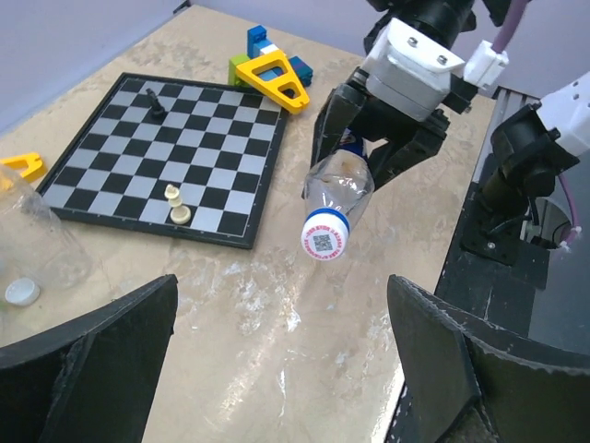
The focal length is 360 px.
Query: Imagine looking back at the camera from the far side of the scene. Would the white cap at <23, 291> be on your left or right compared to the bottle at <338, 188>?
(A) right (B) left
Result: (A)
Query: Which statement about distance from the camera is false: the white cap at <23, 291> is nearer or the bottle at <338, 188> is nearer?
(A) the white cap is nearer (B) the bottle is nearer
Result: (A)
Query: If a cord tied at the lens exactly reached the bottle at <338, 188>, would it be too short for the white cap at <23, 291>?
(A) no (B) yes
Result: (B)
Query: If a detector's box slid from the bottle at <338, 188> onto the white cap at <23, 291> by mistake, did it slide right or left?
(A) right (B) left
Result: (B)
